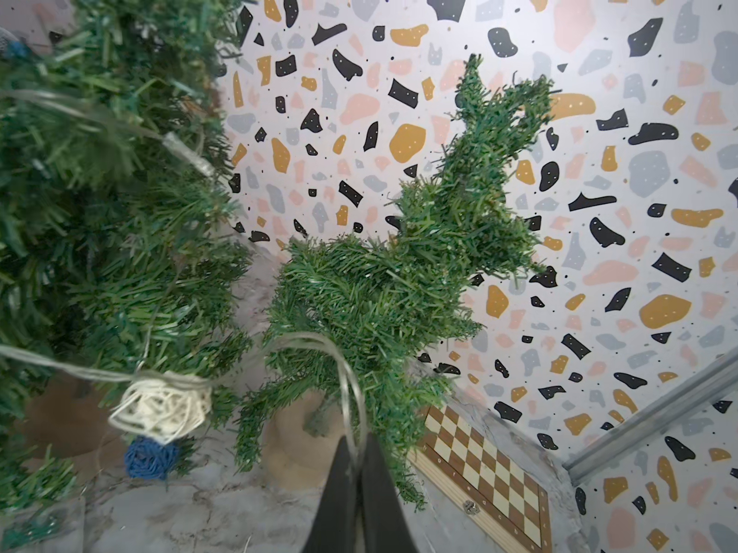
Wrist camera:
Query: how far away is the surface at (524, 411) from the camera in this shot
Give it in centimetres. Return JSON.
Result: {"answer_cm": 65.2}
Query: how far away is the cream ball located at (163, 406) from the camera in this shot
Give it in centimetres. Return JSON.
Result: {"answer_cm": 17.2}
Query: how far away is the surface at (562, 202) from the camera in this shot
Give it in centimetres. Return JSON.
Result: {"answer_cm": 51.2}
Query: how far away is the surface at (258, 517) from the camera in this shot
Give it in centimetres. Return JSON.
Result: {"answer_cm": 32.4}
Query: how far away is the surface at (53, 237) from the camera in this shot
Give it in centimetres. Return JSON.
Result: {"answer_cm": 16.9}
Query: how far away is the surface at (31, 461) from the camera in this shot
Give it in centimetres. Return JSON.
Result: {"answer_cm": 18.6}
